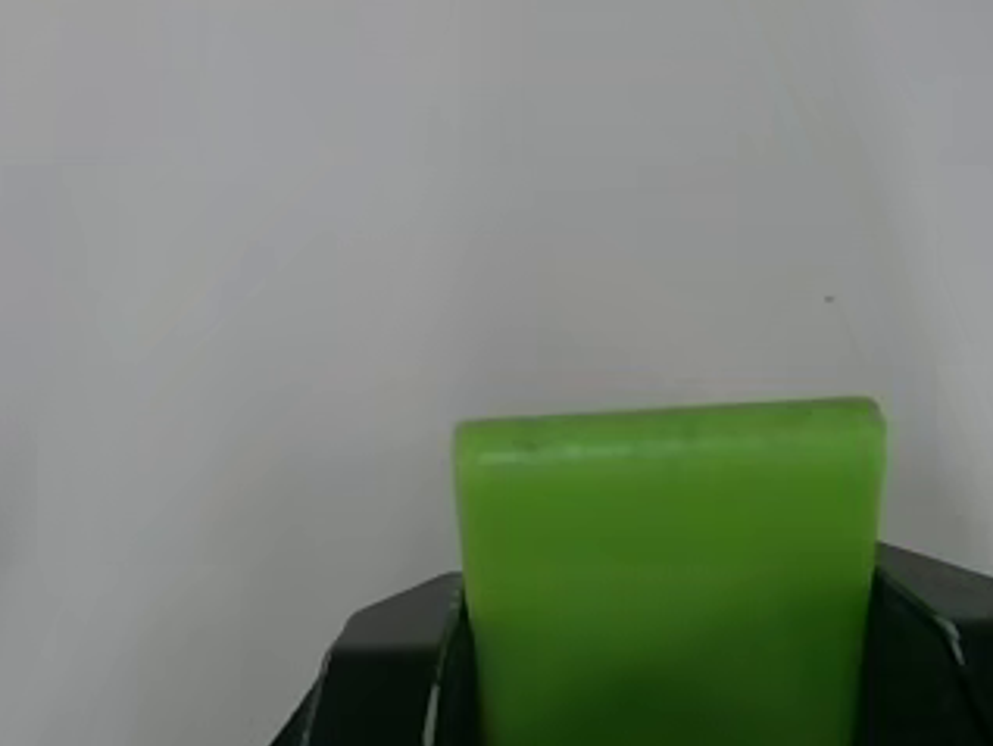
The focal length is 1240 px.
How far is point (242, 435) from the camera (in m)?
0.131
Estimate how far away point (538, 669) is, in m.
0.088
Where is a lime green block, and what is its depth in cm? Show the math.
Pixel: (666, 563)
Opposite edges: (470, 612), (869, 588)
Span in pixels = √((869 − 470)² + (612 − 588)²) = 400 px
Real span ≈ 2.8 cm
Depth = focal length × real span ÷ span in pixels = 1240 × 2.8 ÷ 400 = 8.7 cm
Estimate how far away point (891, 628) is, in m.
0.083
